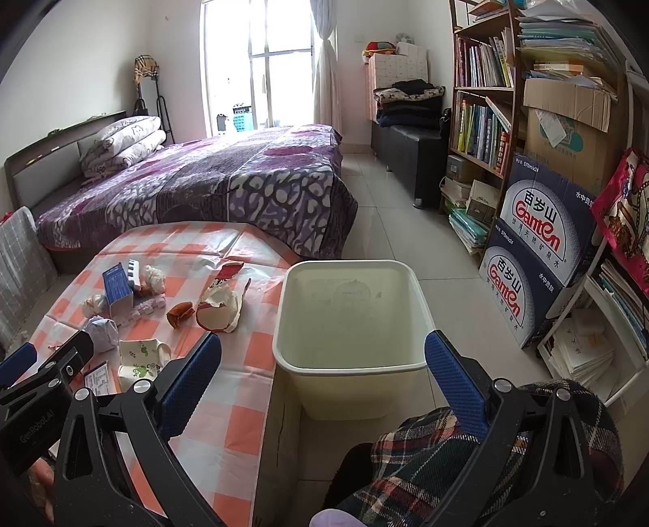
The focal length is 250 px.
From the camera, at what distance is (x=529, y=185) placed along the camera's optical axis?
19.93 inches

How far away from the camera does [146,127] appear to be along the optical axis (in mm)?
1438

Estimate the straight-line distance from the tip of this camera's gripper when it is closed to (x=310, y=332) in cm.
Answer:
43.4

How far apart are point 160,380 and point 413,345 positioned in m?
0.393

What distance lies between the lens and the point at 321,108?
2.114m

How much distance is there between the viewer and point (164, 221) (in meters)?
0.656

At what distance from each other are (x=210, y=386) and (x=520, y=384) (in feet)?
2.336

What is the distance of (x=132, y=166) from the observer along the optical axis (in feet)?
4.256

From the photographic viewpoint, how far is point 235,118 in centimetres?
241.7

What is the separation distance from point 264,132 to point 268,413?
5.546 feet

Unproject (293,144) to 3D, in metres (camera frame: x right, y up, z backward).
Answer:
(-0.134, 0.518, -0.981)

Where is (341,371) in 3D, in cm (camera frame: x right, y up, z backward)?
(2.0, -12.7, -28.0)

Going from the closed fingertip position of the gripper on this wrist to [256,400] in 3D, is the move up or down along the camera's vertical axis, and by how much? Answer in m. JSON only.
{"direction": "down", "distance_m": 0.122}

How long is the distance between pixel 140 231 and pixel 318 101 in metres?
2.169

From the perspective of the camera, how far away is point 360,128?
2.306 m

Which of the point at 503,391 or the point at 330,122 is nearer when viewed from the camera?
the point at 503,391

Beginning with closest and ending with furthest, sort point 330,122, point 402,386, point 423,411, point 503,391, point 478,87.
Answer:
point 503,391, point 402,386, point 423,411, point 478,87, point 330,122

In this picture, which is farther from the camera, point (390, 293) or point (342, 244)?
point (342, 244)

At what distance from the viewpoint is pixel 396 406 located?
0.478 meters

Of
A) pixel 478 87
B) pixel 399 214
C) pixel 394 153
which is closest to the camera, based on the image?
pixel 478 87

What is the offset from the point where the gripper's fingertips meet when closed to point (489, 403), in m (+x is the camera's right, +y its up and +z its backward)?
(0.051, -0.007, 0.072)

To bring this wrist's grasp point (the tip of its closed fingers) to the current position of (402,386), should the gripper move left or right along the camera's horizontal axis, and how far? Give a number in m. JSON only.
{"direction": "right", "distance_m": 0.110}

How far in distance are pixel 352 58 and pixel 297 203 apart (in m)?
2.293

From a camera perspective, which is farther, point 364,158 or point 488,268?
point 364,158

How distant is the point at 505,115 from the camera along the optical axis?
0.568 meters

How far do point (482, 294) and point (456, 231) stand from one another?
0.327 m

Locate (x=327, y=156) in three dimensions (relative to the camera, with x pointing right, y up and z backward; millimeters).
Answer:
(8, 376, -814)
